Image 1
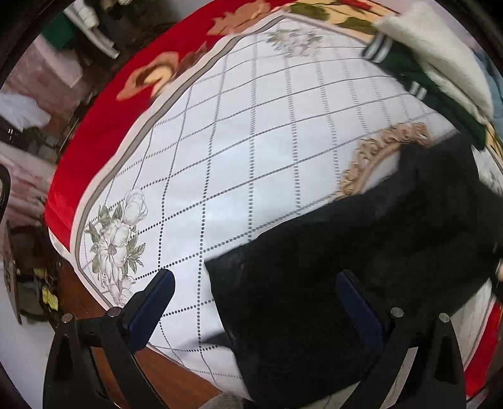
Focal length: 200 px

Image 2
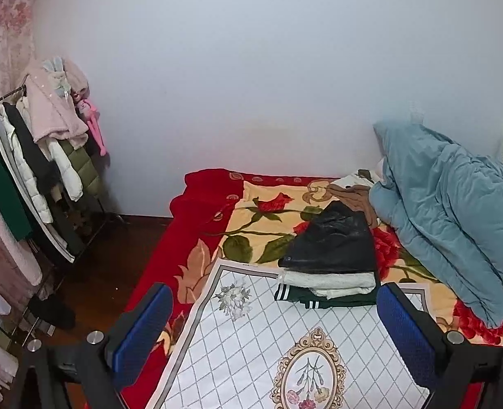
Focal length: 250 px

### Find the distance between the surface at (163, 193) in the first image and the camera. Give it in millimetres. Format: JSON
{"value_mm": 220}

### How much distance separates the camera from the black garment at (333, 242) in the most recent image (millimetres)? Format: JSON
{"value_mm": 701}

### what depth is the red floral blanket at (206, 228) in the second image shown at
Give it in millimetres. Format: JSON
{"value_mm": 1048}

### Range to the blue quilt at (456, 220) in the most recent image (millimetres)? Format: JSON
{"value_mm": 690}

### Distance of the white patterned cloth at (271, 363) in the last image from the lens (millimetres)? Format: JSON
{"value_mm": 579}

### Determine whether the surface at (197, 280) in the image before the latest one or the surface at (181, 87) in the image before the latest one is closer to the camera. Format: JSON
{"value": "surface at (197, 280) in the image before the latest one"}

